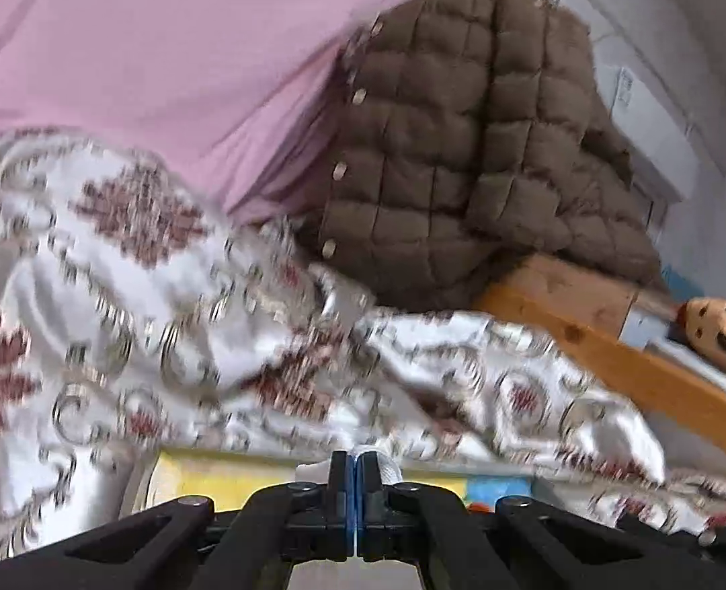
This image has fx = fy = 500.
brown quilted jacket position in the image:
<484, 150>
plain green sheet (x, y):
not in view
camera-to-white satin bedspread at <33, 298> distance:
15.0 inches
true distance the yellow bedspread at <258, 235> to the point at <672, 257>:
yellow bedspread not visible
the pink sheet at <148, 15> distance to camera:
30.3 inches
